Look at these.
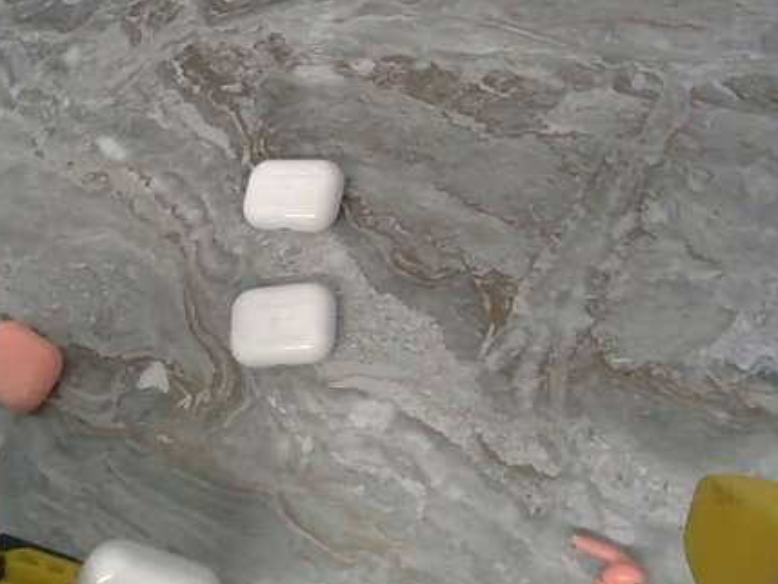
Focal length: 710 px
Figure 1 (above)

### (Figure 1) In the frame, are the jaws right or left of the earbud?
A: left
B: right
A

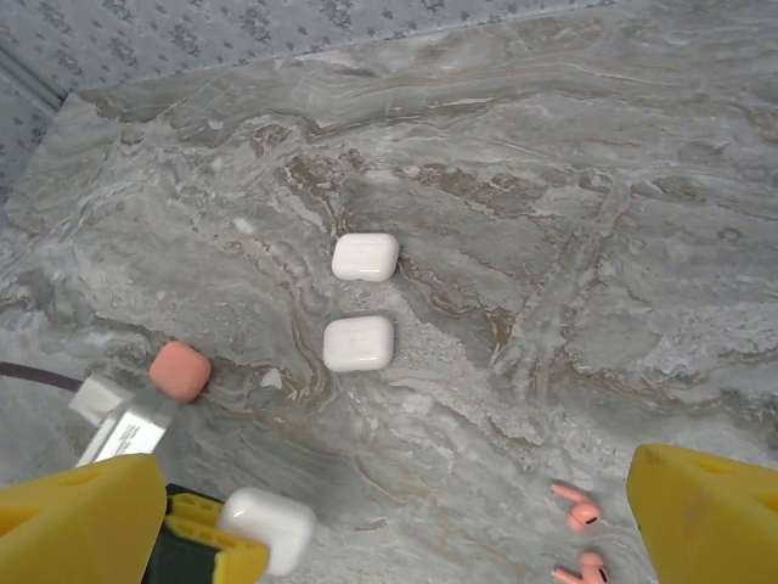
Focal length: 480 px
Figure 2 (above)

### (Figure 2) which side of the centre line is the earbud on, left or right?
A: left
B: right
B

